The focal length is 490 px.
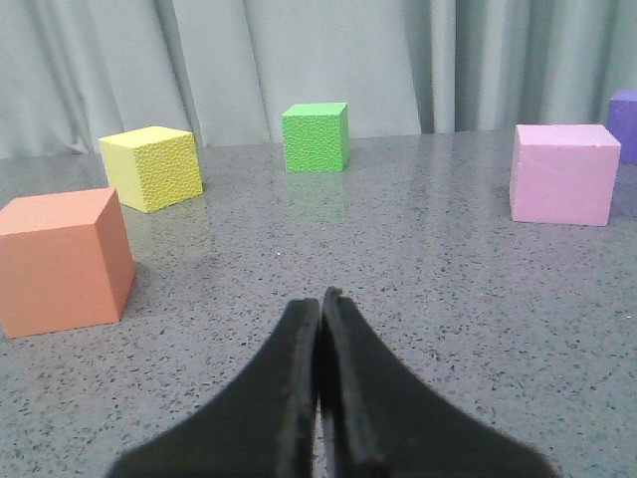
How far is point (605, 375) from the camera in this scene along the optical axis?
216mm

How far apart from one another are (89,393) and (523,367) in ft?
0.653

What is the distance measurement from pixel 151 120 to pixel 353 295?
0.440 m

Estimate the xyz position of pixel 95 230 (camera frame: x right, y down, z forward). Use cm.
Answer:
(-11.7, 0.7, 25.7)

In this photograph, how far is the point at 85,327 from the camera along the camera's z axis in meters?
0.276

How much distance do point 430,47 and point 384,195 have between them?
274mm

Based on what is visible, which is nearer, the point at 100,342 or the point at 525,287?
the point at 100,342

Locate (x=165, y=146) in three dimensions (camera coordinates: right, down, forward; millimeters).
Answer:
(-135, -61, 429)

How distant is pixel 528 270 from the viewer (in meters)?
0.301

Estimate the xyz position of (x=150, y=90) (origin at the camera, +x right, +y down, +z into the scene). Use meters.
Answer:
(-0.208, -0.156, 0.605)

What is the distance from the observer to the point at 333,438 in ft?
0.288

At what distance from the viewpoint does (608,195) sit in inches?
13.37

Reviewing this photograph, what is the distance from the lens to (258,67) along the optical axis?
0.613m

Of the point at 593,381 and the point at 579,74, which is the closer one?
the point at 593,381

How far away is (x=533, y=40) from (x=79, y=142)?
60.1cm

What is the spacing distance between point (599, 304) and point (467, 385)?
10.3cm

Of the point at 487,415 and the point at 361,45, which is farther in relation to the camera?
the point at 361,45

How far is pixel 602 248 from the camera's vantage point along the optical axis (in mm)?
321

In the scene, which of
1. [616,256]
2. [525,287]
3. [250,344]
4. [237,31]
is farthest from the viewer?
[237,31]

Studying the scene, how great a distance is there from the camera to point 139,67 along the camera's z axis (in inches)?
23.35

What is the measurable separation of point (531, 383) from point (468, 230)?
6.18 inches

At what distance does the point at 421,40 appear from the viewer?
608 millimetres

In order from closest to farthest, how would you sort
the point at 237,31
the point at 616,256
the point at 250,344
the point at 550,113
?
the point at 250,344 → the point at 616,256 → the point at 237,31 → the point at 550,113
